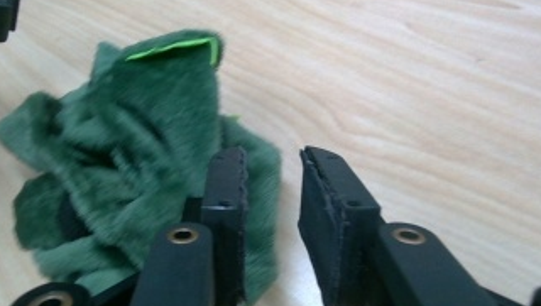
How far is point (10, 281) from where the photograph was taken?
0.192 m

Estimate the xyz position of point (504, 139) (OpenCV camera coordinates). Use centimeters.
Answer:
(12.5, -0.7, 20.7)

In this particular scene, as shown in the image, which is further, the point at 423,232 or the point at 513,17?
the point at 513,17

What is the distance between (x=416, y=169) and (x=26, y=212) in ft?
0.679

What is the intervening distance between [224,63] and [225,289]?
0.227m

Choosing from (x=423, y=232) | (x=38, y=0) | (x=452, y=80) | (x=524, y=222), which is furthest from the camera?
(x=38, y=0)

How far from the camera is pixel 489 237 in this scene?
0.177m

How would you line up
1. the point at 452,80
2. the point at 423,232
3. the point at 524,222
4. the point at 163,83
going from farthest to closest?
the point at 452,80
the point at 524,222
the point at 163,83
the point at 423,232

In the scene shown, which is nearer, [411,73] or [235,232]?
[235,232]

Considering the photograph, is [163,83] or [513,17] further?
[513,17]

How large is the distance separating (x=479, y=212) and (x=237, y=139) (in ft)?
0.401

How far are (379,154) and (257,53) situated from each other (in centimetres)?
12.6

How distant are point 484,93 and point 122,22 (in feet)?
0.992

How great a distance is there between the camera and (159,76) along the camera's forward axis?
0.158 meters

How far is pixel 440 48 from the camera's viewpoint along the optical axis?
0.257 metres

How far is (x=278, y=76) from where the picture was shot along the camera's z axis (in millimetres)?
262

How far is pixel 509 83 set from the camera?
0.230 m

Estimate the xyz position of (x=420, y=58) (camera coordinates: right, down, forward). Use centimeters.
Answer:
(9.9, -6.3, 25.4)

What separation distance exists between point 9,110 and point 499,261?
34.5 cm

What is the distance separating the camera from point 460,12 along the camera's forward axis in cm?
27.6

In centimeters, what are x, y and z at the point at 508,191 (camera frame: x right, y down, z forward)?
(11.6, 1.9, 18.9)

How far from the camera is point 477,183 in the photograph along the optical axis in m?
0.194

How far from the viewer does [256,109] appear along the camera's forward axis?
0.808 feet
